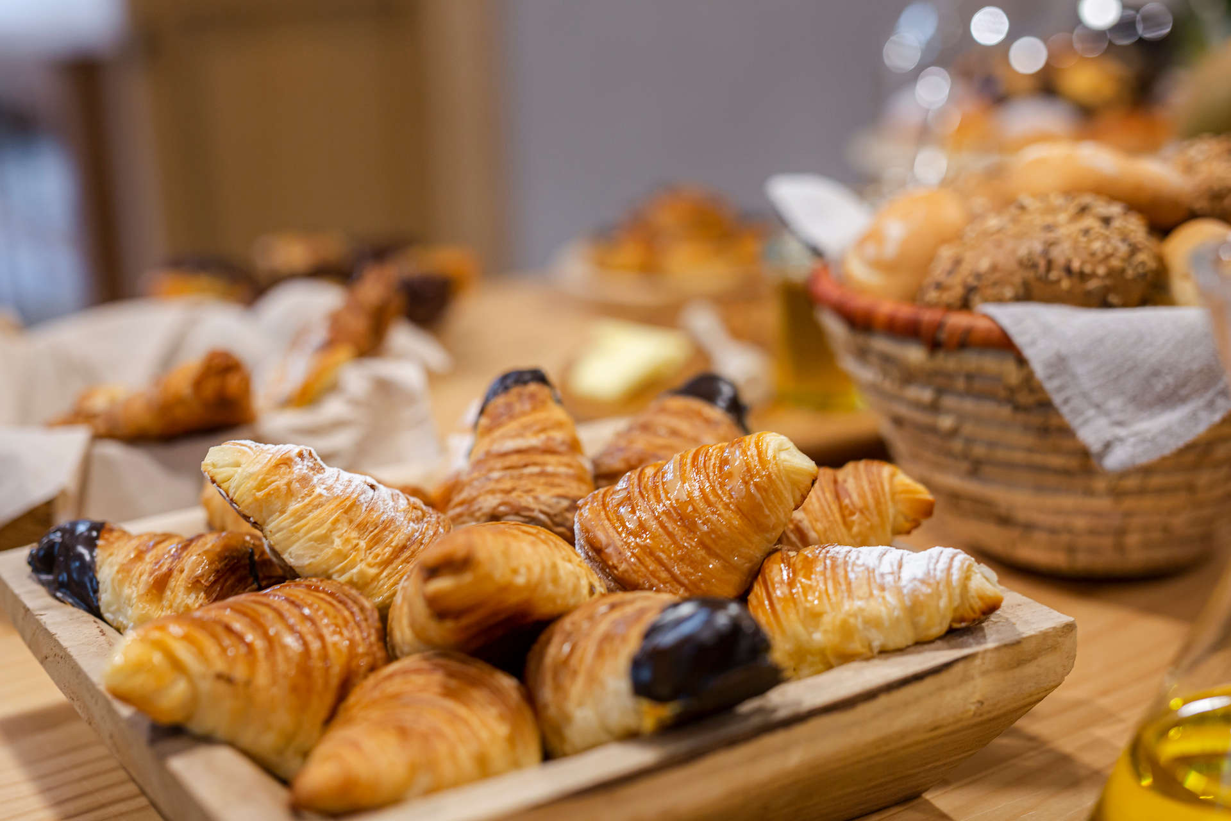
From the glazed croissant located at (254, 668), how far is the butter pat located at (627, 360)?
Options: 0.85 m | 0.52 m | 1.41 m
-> 0.52 m
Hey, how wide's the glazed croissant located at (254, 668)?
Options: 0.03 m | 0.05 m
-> 0.05 m
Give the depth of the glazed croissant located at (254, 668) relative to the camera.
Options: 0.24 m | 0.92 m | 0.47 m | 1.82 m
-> 0.47 m
